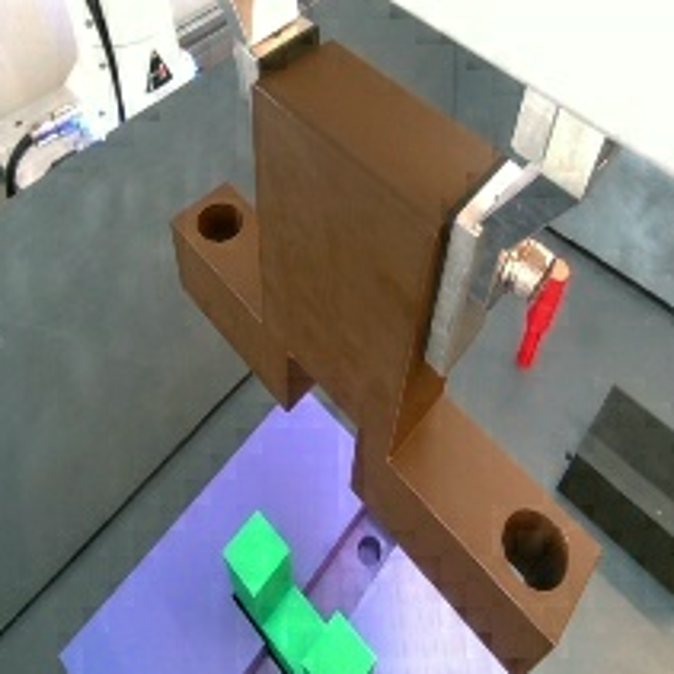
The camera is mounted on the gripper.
> Tell me the distance between the point at (x=11, y=100) and the point at (x=196, y=247). (in centimeters) Round it.
Roughly 82 centimeters.
> From the camera's point of view, which is nearer: the point at (x=78, y=547) or the point at (x=228, y=337)?
The point at (x=228, y=337).
> Can you see whether the point at (x=337, y=231) or the point at (x=388, y=445) is farther from the camera?
The point at (x=388, y=445).
> How far apart, point to point, are the point at (x=388, y=445) and the point at (x=228, y=337), in centimeters? Round it.
Roughly 10 centimeters.
> Which would the camera see as farther away: the point at (x=196, y=247) or the point at (x=659, y=103)?
The point at (x=196, y=247).
> Is the point at (x=11, y=100) more distant from the camera than 200 centimeters?
No.
> How far are the point at (x=78, y=547) and the point at (x=337, y=231) from each other, in centimeters? Round it.
Roughly 38 centimeters.
